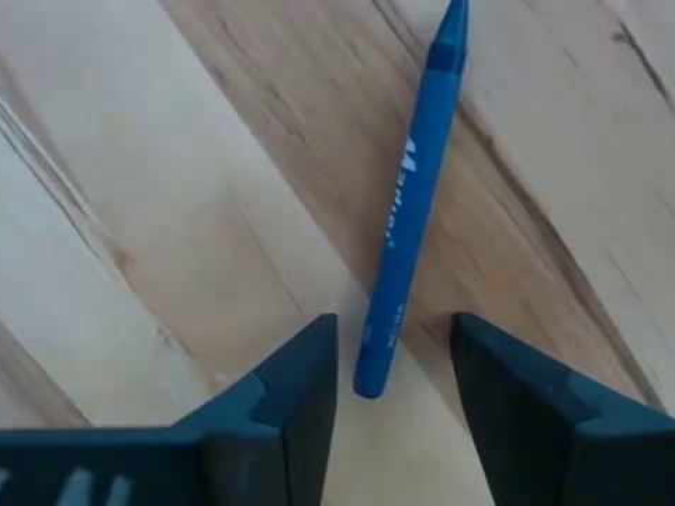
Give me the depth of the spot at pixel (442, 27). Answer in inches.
Its depth is about 3.4 in.
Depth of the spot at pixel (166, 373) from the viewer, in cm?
12.0 cm or so.
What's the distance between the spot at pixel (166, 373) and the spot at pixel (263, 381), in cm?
That's roughly 6.1 cm.
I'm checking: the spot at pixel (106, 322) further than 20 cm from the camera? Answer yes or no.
No.
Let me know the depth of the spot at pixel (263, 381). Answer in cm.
It's about 7.1 cm away.
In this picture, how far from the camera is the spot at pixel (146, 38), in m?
0.098 m.
